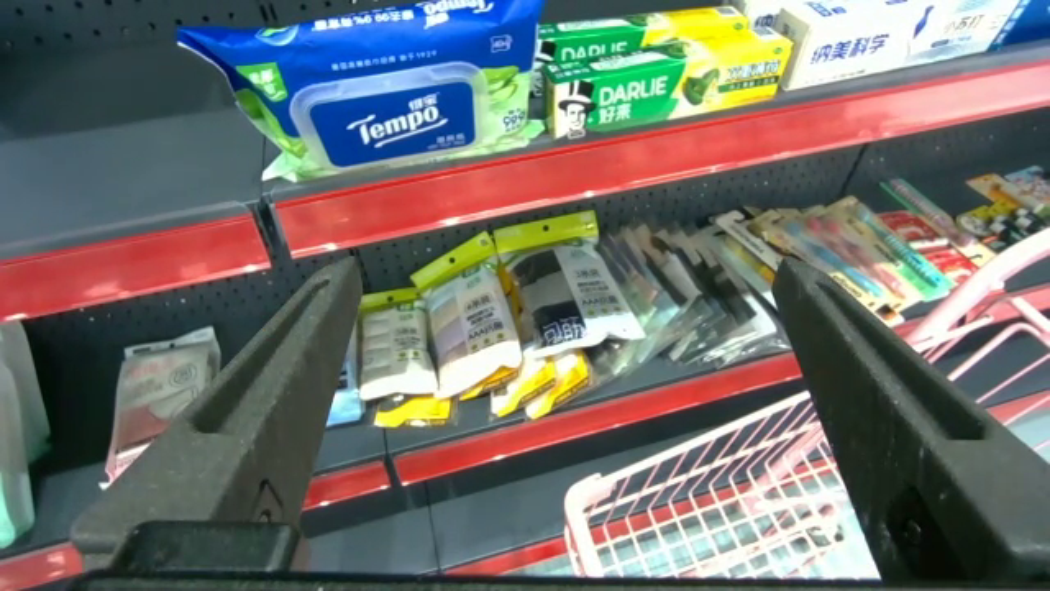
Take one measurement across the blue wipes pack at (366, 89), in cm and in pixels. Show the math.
Real span ~ 16.2 cm
Edge pixels: (239, 104), (529, 71)
Span in pixels = sqrt((529 - 239)**2 + (104 - 71)**2) = 292 px
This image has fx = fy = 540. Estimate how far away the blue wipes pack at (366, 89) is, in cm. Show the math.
Distance from the camera = focal length * real span / span in pixels = 540 * 16.2 / 292 = 30.0 cm
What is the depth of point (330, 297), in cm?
11.3
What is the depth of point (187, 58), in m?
0.485
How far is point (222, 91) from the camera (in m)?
0.450
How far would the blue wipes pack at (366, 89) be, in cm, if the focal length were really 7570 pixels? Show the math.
Distance from the camera = focal length * real span / span in pixels = 7570 * 16.2 / 292 = 420.0 cm
